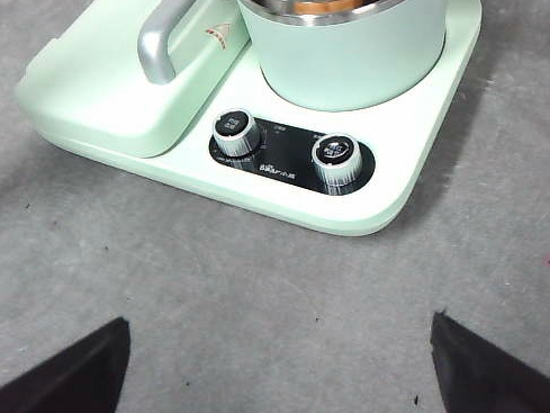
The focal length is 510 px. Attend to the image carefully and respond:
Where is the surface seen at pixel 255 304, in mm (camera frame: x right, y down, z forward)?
(-14, 73, 378)

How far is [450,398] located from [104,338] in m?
0.075

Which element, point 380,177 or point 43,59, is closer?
point 380,177

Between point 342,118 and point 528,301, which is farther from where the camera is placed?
point 342,118

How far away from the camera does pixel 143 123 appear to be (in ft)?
1.282

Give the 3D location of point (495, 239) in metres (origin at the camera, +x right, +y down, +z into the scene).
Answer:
(0.158, 0.023, 0.363)

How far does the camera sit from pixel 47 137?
464mm

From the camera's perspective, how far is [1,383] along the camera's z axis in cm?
39.1

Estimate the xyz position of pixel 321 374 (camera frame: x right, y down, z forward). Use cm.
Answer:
(3.1, 11.2, 33.9)

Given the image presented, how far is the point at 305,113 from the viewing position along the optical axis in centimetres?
39.8

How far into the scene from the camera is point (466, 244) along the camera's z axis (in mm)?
366

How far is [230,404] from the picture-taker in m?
0.342

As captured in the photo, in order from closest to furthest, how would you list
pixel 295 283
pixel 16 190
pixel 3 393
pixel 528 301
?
1. pixel 3 393
2. pixel 528 301
3. pixel 295 283
4. pixel 16 190

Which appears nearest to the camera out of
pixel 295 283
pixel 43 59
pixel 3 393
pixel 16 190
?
pixel 3 393

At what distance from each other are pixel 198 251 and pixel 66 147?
16.2 centimetres

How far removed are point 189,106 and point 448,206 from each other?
0.714ft

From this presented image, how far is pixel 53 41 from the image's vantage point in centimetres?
48.1

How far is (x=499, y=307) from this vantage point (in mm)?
336

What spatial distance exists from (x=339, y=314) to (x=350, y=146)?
4.66 inches

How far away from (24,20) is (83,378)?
706mm

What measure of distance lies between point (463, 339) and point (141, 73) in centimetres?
36.9

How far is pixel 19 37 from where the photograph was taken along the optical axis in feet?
2.151
